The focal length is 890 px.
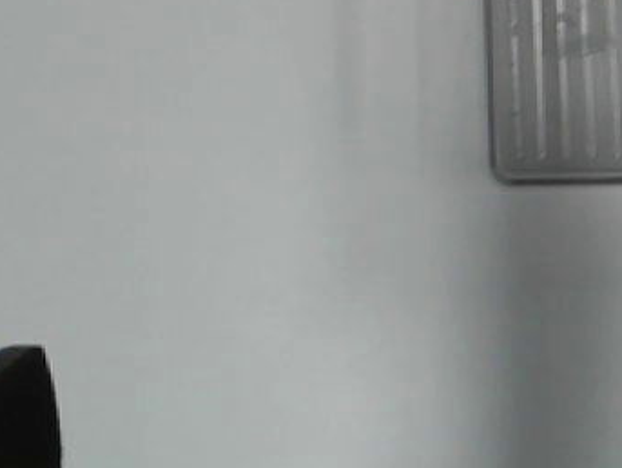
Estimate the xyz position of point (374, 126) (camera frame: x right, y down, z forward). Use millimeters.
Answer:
(29, -50, 408)

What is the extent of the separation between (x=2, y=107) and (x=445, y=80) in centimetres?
20.5

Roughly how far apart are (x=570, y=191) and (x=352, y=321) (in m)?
0.12

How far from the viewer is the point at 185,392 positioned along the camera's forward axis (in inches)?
16.47

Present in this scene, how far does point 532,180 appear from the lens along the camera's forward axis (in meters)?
0.40

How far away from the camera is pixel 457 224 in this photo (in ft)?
1.33

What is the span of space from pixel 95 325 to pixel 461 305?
0.17m

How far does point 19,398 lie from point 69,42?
338 mm

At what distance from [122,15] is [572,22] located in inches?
8.21

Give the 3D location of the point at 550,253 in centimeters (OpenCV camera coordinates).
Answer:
(10.8, 0.9, 39.9)

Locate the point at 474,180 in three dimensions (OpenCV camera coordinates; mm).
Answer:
(74, -24, 403)

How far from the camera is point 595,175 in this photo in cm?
39.7

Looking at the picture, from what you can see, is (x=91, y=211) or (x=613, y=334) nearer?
(x=613, y=334)

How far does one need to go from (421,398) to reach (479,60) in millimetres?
156

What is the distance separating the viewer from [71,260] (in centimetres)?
42.5

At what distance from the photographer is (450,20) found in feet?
1.32

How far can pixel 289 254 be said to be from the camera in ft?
1.35

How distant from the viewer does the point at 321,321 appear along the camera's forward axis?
41.1cm

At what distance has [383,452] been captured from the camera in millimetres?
408

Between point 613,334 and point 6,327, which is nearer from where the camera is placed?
point 613,334

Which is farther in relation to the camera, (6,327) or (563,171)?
(6,327)
